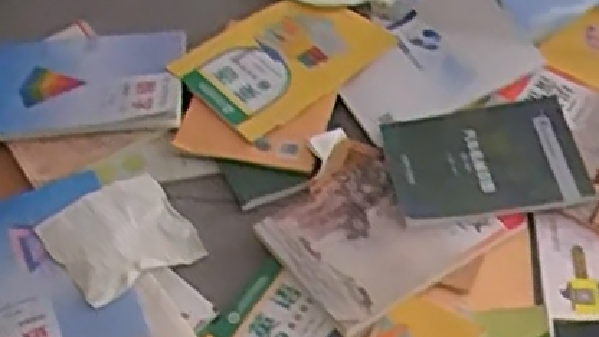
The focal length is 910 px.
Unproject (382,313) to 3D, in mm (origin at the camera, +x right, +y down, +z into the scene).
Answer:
(96, 167, 1043)

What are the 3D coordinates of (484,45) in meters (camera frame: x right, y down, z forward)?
(0.259, -0.172, 1.263)

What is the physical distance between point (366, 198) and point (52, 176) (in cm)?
43.6

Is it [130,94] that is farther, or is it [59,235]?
[130,94]

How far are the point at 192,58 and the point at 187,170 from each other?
194 mm

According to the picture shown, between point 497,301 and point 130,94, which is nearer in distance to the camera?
point 497,301

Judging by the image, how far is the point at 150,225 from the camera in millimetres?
1169

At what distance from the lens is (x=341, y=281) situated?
1067mm

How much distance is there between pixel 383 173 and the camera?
117.3 cm

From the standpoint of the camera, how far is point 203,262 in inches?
44.32

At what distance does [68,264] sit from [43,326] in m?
0.080

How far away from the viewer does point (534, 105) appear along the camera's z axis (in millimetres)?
1214

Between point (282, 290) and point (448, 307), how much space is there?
0.639 ft

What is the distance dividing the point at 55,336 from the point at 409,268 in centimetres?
41.9

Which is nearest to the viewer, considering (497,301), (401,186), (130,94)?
(497,301)

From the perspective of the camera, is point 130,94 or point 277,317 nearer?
point 277,317

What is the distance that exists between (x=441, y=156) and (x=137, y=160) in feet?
1.328

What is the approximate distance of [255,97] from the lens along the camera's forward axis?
1266 mm

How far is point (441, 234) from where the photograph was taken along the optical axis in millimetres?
1105

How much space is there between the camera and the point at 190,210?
1.156m

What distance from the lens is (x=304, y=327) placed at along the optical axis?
1043 mm

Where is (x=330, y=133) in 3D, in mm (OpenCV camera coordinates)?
(42, -47, 1214)

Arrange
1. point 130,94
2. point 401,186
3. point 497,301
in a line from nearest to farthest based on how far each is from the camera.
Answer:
point 497,301
point 401,186
point 130,94
